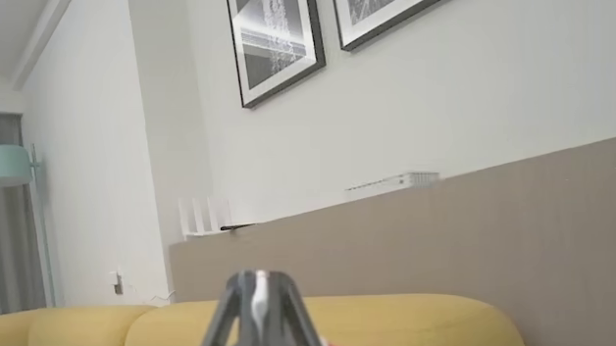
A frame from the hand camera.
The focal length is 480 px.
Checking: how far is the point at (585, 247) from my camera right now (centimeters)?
79.8 cm
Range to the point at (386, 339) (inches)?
28.1 in
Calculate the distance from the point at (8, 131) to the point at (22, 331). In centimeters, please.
163.0 cm
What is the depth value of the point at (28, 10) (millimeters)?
2660 mm
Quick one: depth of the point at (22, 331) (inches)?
86.2 in
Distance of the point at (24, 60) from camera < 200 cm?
no
